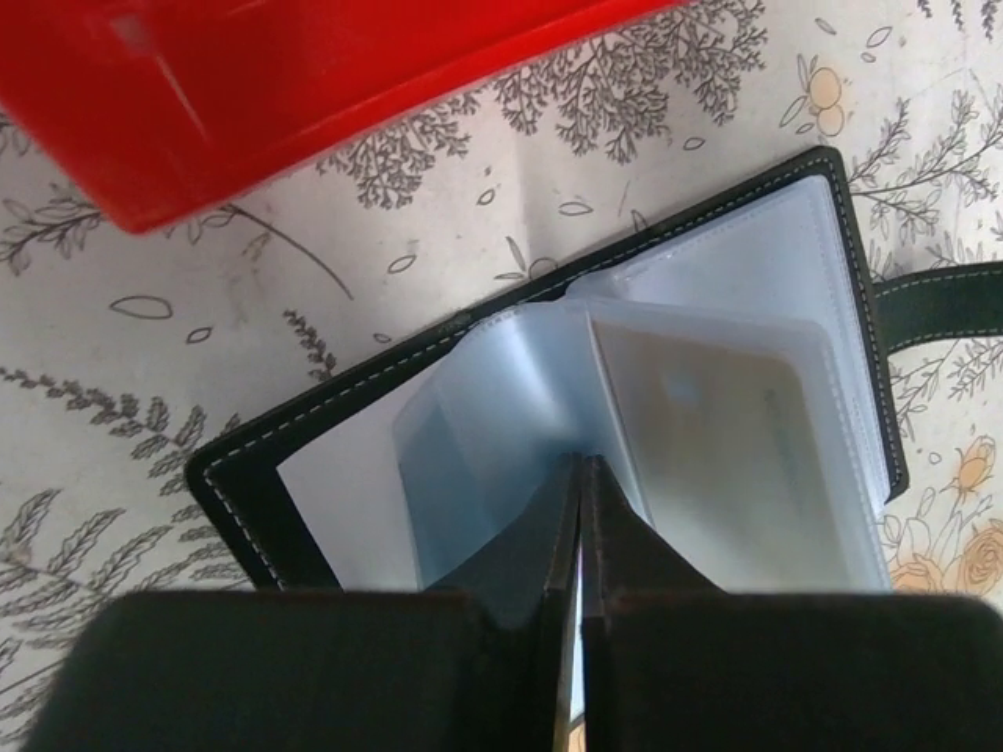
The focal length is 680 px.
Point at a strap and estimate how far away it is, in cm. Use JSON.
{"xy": [964, 301], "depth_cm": 17.7}
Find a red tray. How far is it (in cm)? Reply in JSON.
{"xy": [176, 94], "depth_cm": 7.5}
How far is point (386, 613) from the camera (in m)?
0.033
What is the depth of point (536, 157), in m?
0.136
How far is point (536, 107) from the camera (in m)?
0.134
